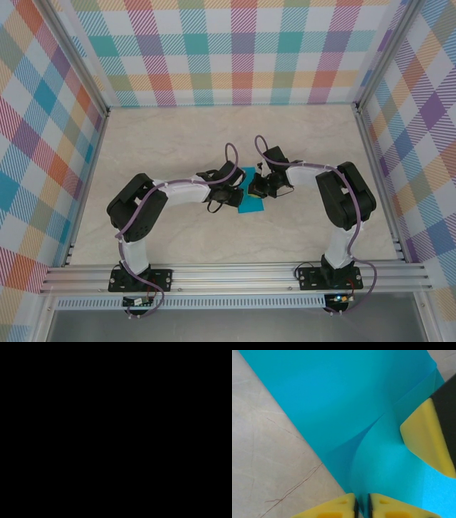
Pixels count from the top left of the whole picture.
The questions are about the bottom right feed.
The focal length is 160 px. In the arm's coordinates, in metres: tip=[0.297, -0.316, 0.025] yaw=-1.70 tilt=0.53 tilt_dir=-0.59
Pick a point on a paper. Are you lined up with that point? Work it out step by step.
Paper: pixel (344, 389)
Spot straight below the gripper: (361, 499)
Offset right in the image ≈ -0.009 m
Offset up in the image ≈ 0.064 m
Image right, in the arm's axes = (cos(yaw), sin(yaw)) = (cos(-1.70), sin(-1.70)) = (-0.129, -0.992)
Image up, in the arm's axes = (-sin(yaw), cos(yaw)) = (0.992, -0.129)
Move = offset right × image right + offset up × image up = -0.009 × (-0.129, -0.992) + 0.064 × (0.992, -0.129) = (0.065, 0.001) m
Target = tip + move = (0.297, -0.316) + (0.065, 0.001) = (0.362, -0.315) m
Length of the move = √(0.065² + 0.001²) = 0.065 m
Lined up (within 0.02 m)? 0.065 ≥ 0.02, so no
